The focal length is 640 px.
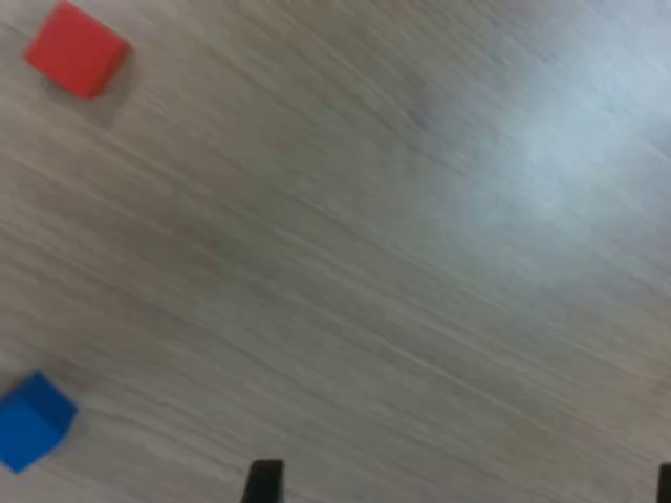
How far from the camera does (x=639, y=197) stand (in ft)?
1.010

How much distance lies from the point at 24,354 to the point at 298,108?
0.157 metres

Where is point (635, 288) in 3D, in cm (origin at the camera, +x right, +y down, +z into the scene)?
(14.9, 1.7, 32.0)

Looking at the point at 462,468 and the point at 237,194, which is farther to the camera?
the point at 462,468

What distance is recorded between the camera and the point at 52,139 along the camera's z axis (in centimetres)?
25.8

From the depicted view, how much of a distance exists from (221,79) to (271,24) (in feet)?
0.097

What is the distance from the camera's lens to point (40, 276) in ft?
0.886

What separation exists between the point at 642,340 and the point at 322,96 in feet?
0.665

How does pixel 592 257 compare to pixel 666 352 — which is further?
pixel 666 352

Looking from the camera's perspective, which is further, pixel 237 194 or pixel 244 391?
pixel 244 391

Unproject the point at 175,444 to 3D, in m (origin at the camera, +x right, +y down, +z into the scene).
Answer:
(-0.074, 0.089, 0.299)

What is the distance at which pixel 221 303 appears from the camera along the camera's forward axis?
286 millimetres

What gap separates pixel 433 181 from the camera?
289mm

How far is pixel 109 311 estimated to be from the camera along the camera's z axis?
0.914ft

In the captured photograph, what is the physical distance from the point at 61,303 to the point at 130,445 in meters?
0.074

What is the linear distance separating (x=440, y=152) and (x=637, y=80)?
0.096 m

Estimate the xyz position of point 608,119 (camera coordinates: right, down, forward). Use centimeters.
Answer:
(12.5, -6.1, 29.6)

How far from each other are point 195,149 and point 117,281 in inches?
2.60

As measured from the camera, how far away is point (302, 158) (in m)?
0.276

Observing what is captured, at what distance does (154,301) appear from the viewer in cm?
28.1

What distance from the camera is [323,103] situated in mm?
272

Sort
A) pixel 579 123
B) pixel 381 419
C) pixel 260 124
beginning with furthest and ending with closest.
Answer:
pixel 381 419, pixel 579 123, pixel 260 124

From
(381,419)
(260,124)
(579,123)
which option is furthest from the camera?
(381,419)
